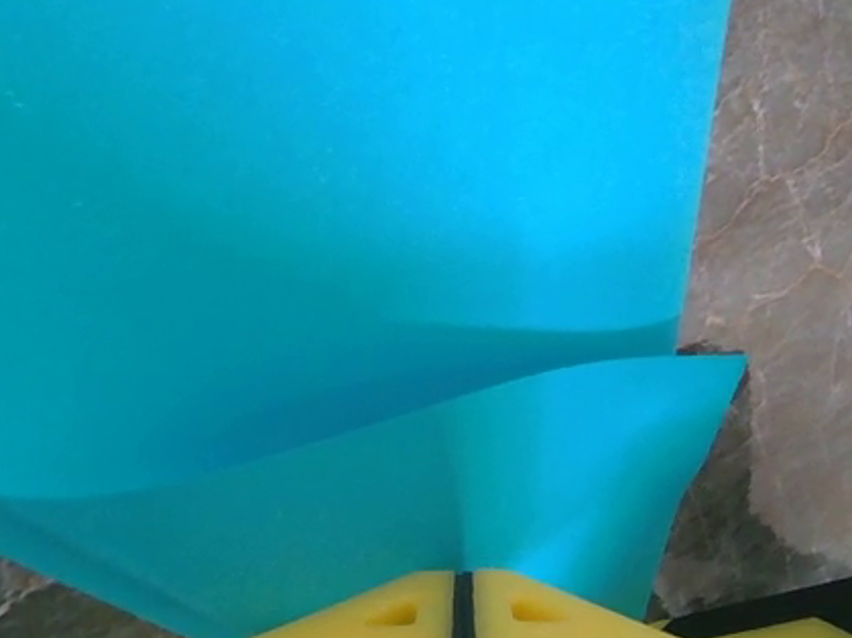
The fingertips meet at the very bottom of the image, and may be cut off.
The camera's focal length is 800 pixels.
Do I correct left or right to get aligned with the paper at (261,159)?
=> left
